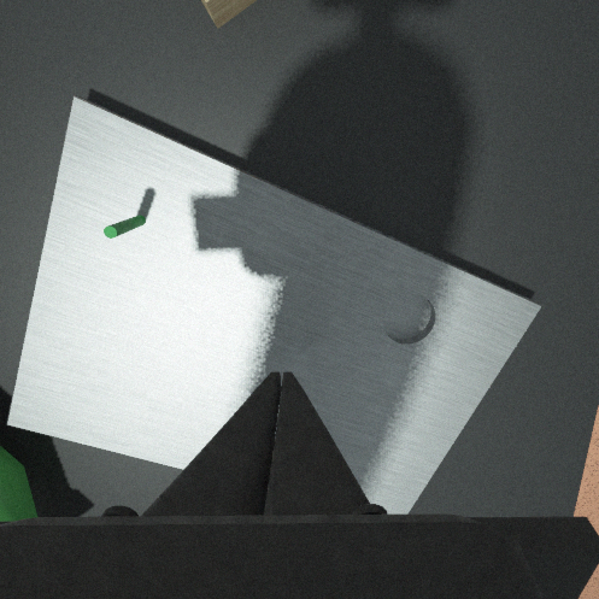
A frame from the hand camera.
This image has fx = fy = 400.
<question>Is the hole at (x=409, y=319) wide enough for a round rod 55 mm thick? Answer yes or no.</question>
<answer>no</answer>
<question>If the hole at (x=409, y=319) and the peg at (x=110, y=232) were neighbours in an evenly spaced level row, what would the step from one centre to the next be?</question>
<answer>around 123 mm</answer>
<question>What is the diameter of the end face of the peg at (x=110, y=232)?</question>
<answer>around 4 mm</answer>
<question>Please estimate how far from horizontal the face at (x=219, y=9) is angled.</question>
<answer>around 90°</answer>
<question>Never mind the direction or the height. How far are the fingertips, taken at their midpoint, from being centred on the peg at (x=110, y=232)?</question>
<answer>around 65 mm</answer>
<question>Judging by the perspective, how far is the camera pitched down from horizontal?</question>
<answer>around 72°</answer>
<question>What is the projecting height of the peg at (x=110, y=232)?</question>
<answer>around 31 mm</answer>
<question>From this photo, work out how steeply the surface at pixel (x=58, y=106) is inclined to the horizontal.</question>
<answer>around 0°</answer>
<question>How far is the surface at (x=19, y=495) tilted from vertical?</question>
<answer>around 6°</answer>
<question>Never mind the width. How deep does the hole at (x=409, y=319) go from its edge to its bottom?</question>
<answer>around 6 mm</answer>
